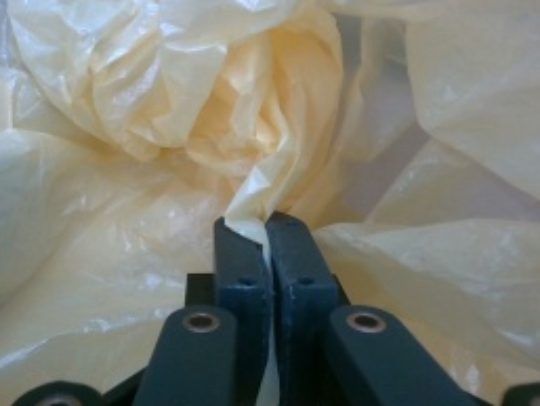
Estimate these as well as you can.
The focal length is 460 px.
Is pixel (x=156, y=386) nearer the camera than pixel (x=246, y=312) is? -> Yep
What's the as-the-crow-flies distance from pixel (x=261, y=369) to pixel (x=366, y=337)? Tell me briefly. -> Close to 2.5 cm.
How far from the camera would you say pixel (x=209, y=339) is? Tell me briefly. -> Looks like 6.7 cm.
